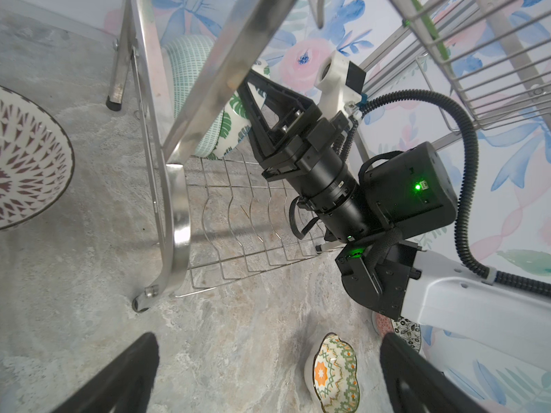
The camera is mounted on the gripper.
farthest of pixel (x=266, y=211) and pixel (x=282, y=314) - pixel (x=266, y=211)
sensor-to-pixel (x=232, y=112) distance - 22.4 centimetres
camera range to pixel (x=481, y=184) - 53.1 centimetres
range to pixel (x=262, y=84) - 22.7 centimetres
